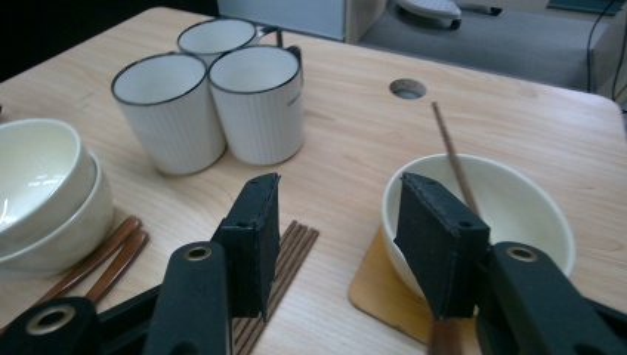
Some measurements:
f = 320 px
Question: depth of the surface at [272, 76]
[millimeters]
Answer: Roughly 333 millimeters.

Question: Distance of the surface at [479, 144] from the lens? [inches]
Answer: Depth: 14.2 inches.

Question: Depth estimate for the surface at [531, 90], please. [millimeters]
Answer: Maybe 423 millimeters.

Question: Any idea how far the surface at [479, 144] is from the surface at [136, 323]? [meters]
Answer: My estimate is 0.377 meters.

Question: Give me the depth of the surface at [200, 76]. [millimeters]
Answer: 317 millimeters, roughly.

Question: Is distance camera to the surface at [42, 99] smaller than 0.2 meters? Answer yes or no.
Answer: No.

